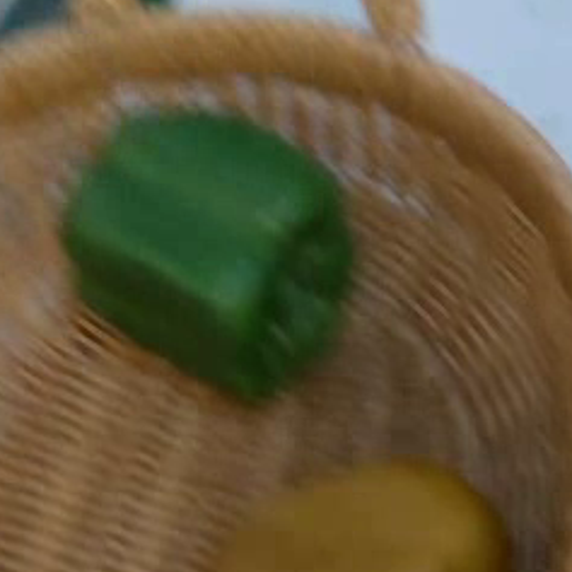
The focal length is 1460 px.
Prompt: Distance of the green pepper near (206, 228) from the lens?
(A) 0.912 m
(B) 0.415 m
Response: B

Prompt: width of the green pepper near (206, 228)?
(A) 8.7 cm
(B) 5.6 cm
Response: A

